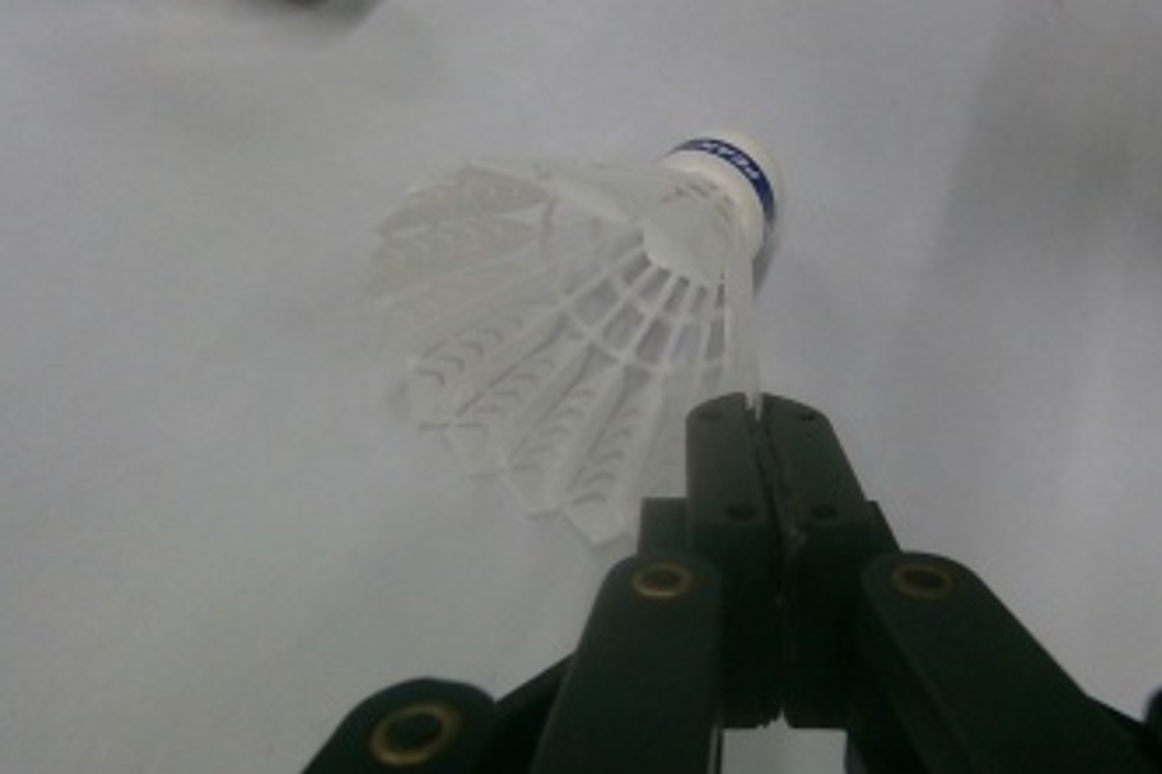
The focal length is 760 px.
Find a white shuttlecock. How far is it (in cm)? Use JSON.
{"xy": [558, 285], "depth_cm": 13.3}
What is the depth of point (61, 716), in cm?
10.1
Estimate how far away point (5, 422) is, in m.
0.11
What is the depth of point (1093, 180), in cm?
20.7
